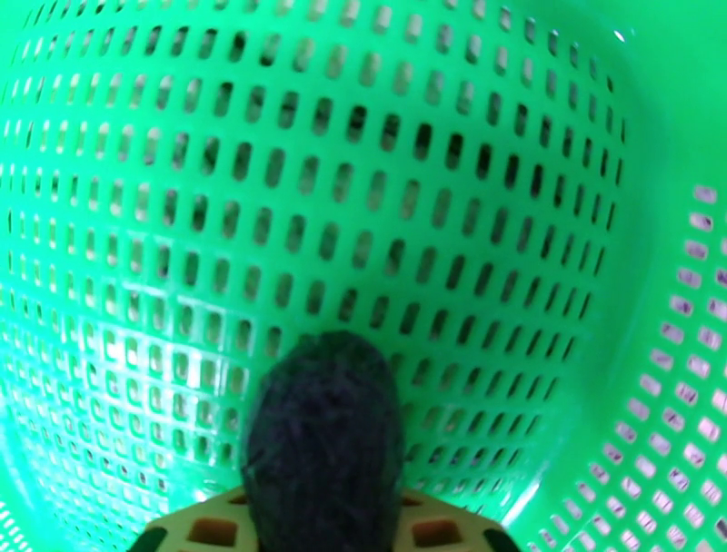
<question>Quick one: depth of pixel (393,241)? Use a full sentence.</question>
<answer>Along the camera's viewing axis, pixel (393,241) is 3.4 inches out.</answer>
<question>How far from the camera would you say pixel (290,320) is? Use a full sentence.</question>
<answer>From the viewpoint of this photo, pixel (290,320) is 3.5 inches away.</answer>
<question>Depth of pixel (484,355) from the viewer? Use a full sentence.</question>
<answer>The camera is separated from pixel (484,355) by 3.7 inches.</answer>
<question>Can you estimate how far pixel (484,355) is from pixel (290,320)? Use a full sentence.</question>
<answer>Going straight from pixel (290,320) to pixel (484,355) covers 2.0 inches.</answer>
